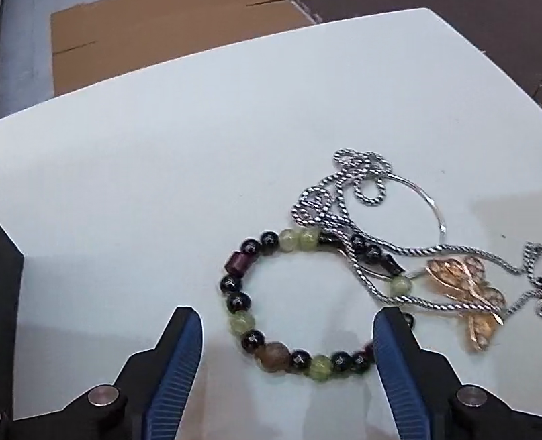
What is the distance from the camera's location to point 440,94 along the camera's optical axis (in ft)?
0.689

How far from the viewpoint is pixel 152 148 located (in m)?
0.176

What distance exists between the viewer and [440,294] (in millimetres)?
149

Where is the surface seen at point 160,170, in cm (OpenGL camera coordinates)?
(-4.7, 2.1, -17.0)

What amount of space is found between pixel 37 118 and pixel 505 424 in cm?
22.2

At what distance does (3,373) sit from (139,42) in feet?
3.195

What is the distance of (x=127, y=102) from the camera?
0.626 feet

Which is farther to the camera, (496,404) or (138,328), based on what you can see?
(138,328)

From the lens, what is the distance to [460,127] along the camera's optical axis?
19.7 cm

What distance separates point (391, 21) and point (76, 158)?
0.697ft

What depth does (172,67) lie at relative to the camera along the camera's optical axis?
207 mm

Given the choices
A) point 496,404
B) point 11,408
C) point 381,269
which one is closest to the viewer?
point 496,404

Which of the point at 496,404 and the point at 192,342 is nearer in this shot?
the point at 496,404

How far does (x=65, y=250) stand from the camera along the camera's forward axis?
0.482ft

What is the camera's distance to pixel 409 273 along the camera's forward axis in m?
0.153

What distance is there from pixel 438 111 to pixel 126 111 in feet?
0.526

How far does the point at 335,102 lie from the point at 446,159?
0.062m

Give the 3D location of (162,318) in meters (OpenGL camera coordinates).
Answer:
(-0.038, -0.034, -0.137)

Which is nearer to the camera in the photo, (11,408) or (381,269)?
(11,408)

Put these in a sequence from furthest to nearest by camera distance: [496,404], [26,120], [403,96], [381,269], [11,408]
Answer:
[403,96]
[26,120]
[381,269]
[11,408]
[496,404]

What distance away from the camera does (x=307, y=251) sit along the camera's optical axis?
0.508 feet

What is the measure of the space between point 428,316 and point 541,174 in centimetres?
11.1

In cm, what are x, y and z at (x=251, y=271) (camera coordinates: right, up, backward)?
(-0.7, -1.9, -15.0)
